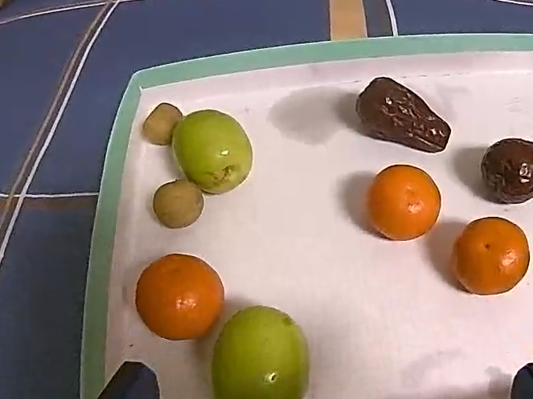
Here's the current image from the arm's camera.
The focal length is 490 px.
**Question:** From the camera's viewpoint, should the wrinkled dark date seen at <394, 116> be moved left or right to close the sideways gap to the green fruit seen at <260, 351>?
**Answer:** left

**Question:** In a depth image where larger numbers mean farther from the camera, which would have the smaller value, the wrinkled dark date or the green fruit seen at <260, 351>?
**Answer:** the green fruit

**Question:** If a gripper meant to grasp the leftmost of the green fruit seen at <260, 351> or the wrinkled dark date in the image slipped onto the other one, which did it end up grasping?
**Answer:** the wrinkled dark date

**Question:** Would a computed width ratio of the green fruit seen at <260, 351> over the tray seen at <412, 358> below one be a mistake?
**Answer:** no

**Question:** Should I tell someone to clear more table space for the wrinkled dark date than for the tray seen at <412, 358>?
**Answer:** no

